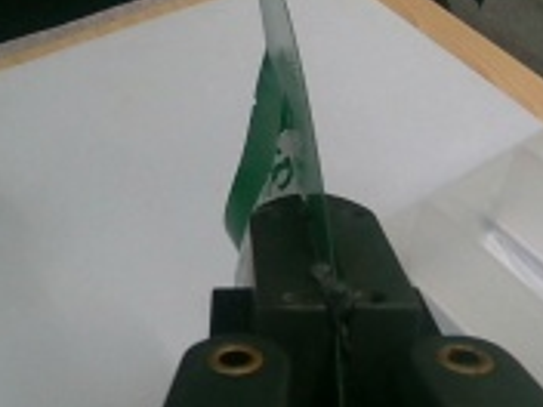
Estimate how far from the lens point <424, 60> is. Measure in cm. 54 centimeters
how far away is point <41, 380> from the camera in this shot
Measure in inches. 14 inches
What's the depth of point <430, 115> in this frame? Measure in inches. 20 inches
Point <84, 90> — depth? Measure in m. 0.51 meters
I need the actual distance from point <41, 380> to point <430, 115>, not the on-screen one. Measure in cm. 33 centimeters
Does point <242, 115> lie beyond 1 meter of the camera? no
